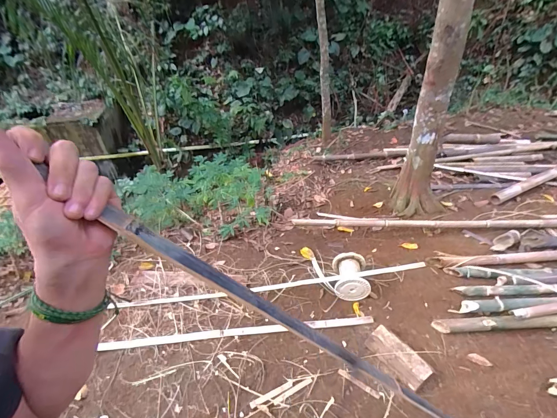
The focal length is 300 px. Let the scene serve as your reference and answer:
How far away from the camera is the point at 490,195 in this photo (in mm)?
2420

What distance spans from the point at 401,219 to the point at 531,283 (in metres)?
0.805

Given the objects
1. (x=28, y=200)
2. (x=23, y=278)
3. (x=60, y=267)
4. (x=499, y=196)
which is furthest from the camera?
(x=499, y=196)

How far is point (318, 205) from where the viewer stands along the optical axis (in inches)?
99.36

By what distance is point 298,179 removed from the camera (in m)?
2.802

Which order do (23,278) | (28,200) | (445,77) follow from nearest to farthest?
(28,200), (445,77), (23,278)

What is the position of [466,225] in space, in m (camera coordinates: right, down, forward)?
(1.310, 0.118, 2.109)

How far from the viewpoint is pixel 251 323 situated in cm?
163.4

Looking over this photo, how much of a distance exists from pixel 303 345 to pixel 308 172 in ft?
5.526

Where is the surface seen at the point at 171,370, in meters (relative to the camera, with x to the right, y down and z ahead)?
(-0.510, 0.772, 1.446)

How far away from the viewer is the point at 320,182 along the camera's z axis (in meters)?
2.884

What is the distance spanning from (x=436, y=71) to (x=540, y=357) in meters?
1.571

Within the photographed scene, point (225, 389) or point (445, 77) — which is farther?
point (445, 77)

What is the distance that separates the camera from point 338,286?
1.661 meters

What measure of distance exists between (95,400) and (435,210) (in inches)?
91.83

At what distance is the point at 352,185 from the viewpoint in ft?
8.900

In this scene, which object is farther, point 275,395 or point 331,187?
point 331,187

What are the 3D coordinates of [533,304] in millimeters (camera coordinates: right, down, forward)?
(1329, 500, 1578)

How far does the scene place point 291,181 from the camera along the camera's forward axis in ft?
9.251

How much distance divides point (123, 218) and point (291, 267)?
167.3 cm

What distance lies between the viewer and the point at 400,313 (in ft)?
5.490

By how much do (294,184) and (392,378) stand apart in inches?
69.14

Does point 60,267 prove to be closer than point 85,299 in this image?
Yes
